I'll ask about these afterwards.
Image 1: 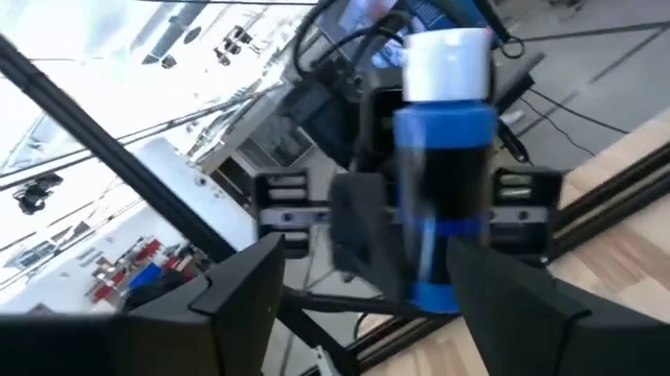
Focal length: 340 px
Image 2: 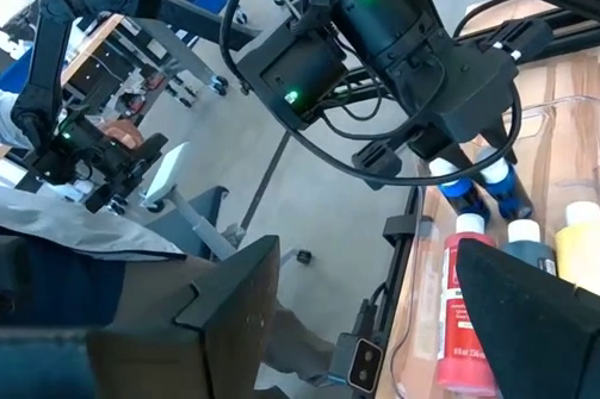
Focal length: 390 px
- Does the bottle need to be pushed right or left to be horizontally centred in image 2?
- left
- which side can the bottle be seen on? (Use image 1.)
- right
